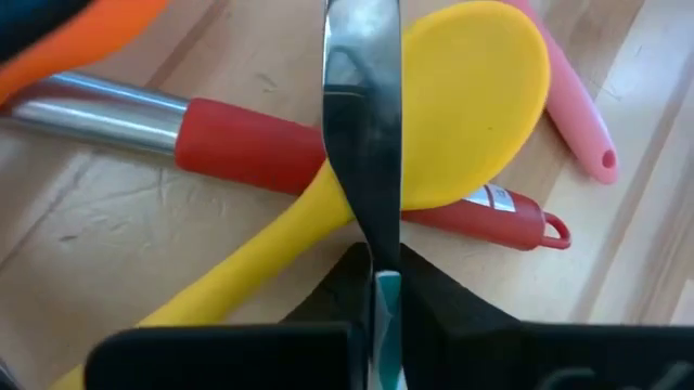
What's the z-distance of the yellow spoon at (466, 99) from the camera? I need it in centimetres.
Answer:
8.6 centimetres.
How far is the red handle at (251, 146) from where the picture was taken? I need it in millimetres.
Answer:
83 millimetres.
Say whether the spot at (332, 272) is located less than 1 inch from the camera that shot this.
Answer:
No.
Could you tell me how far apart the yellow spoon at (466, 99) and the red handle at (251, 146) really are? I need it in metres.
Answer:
0.054 metres.
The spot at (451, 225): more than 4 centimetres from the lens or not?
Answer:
Yes.
